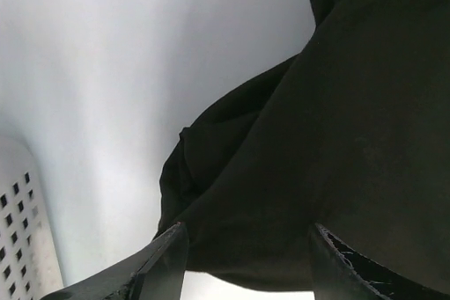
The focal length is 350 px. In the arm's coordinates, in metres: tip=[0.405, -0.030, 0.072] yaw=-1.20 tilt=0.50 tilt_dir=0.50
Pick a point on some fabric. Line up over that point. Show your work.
Fabric: at (385, 137)
Spot straight below the gripper: (247, 226)
Gap right in the image ≈ 0.057 m
Gap up in the image ≈ 0.039 m
Image right, in the arm's axes = (cos(yaw), sin(yaw)) = (cos(-1.20), sin(-1.20)) = (0.362, -0.932)
Image up, in the arm's axes = (-sin(yaw), cos(yaw)) = (0.932, 0.362)
Move = gap right × image right + gap up × image up = 0.057 × (0.362, -0.932) + 0.039 × (0.932, 0.362) = (0.057, -0.039) m
Goal = tip + move = (0.405, -0.030) + (0.057, -0.039) = (0.462, -0.069) m
Length of the move = √(0.057² + (-0.039)²) = 0.069 m
Lined up to begin with (within 0.02 m)? 0.069 ≥ 0.02, so no
